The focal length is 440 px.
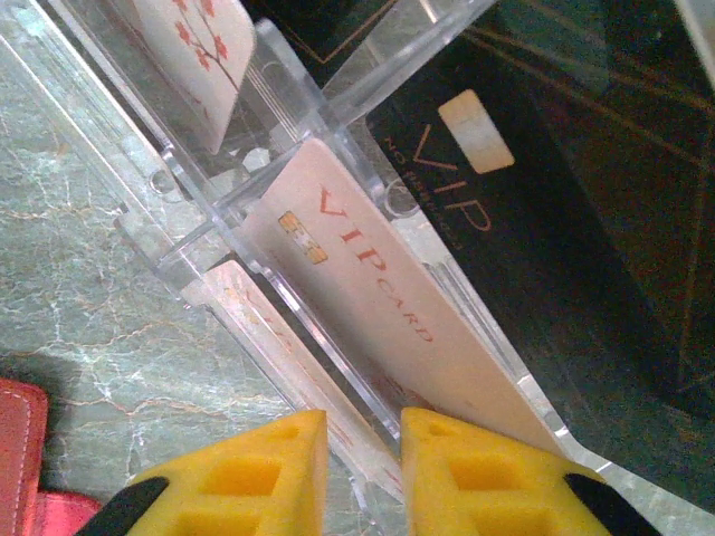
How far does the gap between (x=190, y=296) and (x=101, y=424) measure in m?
0.053

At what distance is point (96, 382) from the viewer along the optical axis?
13.6cm

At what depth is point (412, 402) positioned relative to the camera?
92 mm

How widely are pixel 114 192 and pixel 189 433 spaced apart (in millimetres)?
79

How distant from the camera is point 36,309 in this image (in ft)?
0.425

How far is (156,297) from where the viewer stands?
0.131 metres

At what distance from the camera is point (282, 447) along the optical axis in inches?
2.90

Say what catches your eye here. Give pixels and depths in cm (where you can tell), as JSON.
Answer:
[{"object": "pale credit card", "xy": [358, 290]}, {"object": "tray", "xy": [196, 229], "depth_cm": 12.5}, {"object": "black credit card", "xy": [559, 269]}]

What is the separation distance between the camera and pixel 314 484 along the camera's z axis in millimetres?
75

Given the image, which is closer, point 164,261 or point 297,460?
point 297,460

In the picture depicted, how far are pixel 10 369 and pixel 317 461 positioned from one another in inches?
4.49

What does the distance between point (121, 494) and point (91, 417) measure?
0.095 meters

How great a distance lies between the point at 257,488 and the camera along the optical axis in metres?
0.073

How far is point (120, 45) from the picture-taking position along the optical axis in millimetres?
115

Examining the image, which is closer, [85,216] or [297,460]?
[297,460]

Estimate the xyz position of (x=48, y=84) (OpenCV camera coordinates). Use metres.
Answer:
(-0.084, -0.049, 0.117)

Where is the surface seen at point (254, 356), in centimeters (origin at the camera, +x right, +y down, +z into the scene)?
(-3.4, 2.9, 13.7)

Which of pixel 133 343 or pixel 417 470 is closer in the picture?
pixel 417 470
